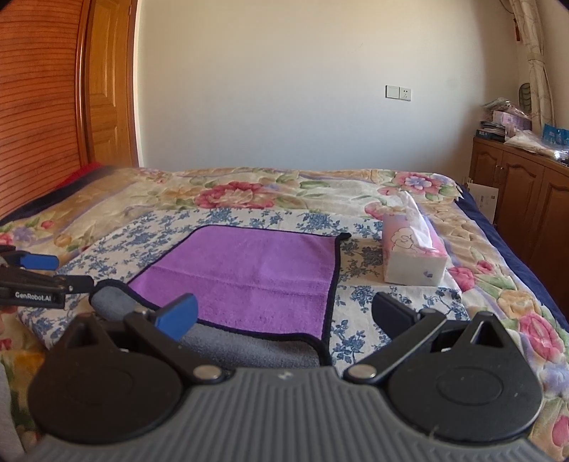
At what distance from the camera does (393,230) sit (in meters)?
0.382

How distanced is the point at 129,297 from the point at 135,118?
6.425ft

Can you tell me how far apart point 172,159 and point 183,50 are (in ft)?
2.778

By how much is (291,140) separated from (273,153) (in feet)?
0.487

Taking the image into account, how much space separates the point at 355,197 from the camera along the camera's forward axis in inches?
29.76

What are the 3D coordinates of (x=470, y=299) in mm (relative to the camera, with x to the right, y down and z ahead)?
(291, 106, 333)

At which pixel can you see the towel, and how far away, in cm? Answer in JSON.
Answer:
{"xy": [256, 270], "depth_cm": 37.7}

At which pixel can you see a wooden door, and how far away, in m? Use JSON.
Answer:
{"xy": [107, 89], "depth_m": 1.313}

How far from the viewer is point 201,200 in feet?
2.451

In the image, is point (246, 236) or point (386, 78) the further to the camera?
point (386, 78)

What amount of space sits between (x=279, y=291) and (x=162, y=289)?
160 millimetres

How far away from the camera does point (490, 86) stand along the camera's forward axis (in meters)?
1.173

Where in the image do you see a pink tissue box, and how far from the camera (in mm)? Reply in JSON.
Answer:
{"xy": [413, 256], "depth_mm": 326}

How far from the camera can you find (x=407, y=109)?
141.0cm

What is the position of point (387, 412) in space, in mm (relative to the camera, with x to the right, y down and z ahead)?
(20, 36, 41)

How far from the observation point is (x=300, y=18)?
125.9 cm

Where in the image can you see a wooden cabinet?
(526, 199)

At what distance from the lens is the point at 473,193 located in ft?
4.136

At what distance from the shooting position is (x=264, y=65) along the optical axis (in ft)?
4.732

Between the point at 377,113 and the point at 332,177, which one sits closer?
the point at 332,177

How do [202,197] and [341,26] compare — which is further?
[341,26]
